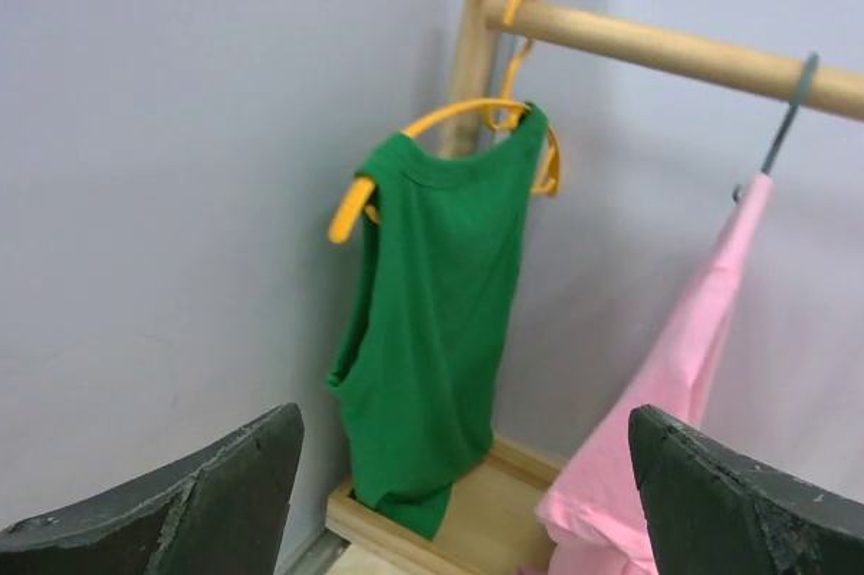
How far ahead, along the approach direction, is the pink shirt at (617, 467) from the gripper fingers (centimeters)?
Still 8.2 cm.
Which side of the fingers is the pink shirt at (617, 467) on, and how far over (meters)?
Roughly 0.092 m right for the pink shirt at (617, 467).
